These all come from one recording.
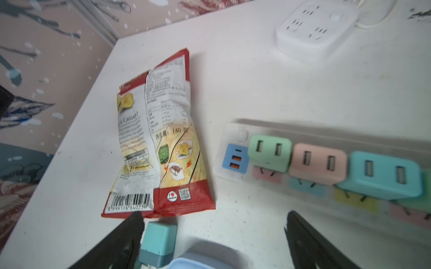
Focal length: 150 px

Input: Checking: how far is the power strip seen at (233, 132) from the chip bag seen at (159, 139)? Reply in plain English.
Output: Looks like 12.2 centimeters.
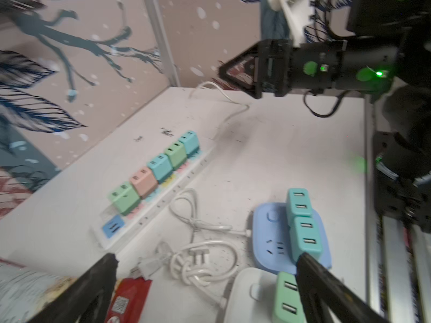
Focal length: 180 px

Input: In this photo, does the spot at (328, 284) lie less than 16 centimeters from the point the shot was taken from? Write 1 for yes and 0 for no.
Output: 1
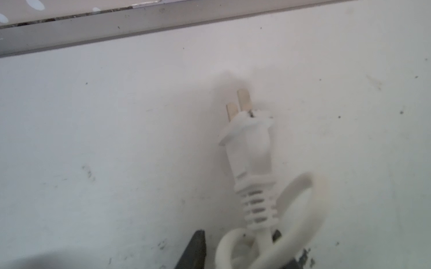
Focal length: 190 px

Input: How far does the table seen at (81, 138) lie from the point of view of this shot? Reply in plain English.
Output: Roughly 11.6 centimeters from the viewpoint.
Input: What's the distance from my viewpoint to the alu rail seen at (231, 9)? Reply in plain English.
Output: Depth: 13.3 centimeters.
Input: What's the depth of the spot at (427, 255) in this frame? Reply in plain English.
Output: 8.9 centimeters from the camera.
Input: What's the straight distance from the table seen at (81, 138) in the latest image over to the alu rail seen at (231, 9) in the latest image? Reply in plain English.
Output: Roughly 11.9 centimeters.
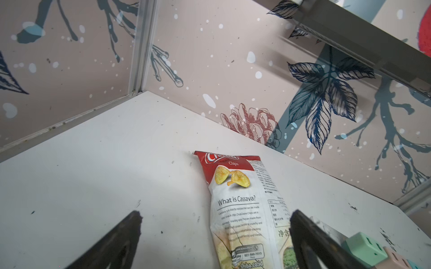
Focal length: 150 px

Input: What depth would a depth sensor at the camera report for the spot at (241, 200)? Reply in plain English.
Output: That's 24.2 centimeters.
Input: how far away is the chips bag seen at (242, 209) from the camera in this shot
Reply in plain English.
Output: Close to 23.4 centimeters.
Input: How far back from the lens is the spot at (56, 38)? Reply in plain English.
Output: About 28.2 centimeters from the camera.
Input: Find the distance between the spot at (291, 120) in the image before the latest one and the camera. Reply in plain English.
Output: It's 10.7 centimeters away.
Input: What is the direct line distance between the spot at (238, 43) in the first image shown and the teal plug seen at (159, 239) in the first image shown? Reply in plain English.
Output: Looks like 37.0 centimeters.
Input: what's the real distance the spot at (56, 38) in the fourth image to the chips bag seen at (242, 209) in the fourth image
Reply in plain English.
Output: They're about 43.9 centimeters apart.
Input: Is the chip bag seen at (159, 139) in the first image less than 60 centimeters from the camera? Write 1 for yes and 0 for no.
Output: 1
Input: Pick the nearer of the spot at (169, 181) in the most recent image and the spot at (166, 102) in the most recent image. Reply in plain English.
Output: The spot at (169, 181) in the most recent image is closest.
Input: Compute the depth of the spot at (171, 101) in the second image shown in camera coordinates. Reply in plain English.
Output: The camera is 70.6 centimeters from the spot at (171, 101) in the second image shown.
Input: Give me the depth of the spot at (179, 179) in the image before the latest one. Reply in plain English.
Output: Estimated at 10.7 centimeters.
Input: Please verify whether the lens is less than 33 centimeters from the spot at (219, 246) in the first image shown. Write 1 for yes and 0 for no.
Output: 1
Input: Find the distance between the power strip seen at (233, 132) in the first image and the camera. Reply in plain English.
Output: Estimated at 22.1 centimeters.
